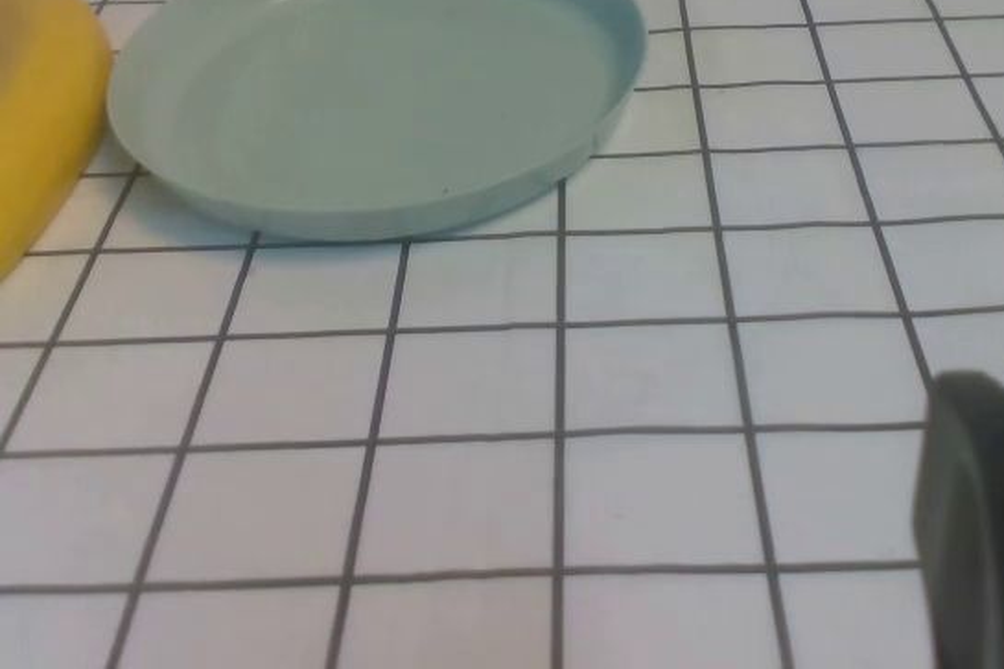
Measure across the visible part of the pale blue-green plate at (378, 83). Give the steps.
True size: about 19.1 cm
Opposite edges: (107, 97), (639, 69)
Size in the image = sqrt((639 - 107)^2 + (97 - 69)^2) = 533 px
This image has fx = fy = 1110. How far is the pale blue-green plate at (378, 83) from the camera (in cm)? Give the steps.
Distance = focal length * true size / size in the image = 1110 * 19.1 / 533 = 39.8 cm
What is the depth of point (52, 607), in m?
0.267
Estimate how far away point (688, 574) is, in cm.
26.5
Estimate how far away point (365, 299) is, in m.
0.344
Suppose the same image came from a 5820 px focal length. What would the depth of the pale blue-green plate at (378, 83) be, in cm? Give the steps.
Distance = focal length * true size / size in the image = 5820 * 19.1 / 533 = 208.6 cm
